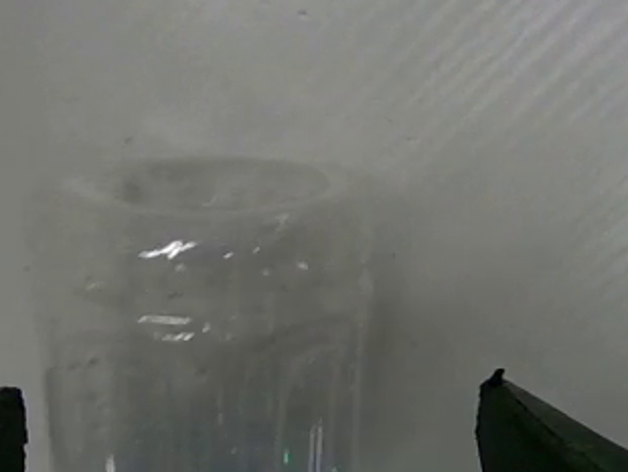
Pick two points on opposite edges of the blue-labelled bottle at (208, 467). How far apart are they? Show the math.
Physical size ≈ 7.9 cm
Edge pixels: (55, 467), (349, 467)
Size in pixels = 349 - 55 = 294 px
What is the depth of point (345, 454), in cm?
20.1
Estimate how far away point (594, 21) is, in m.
0.162
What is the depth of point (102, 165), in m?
0.187
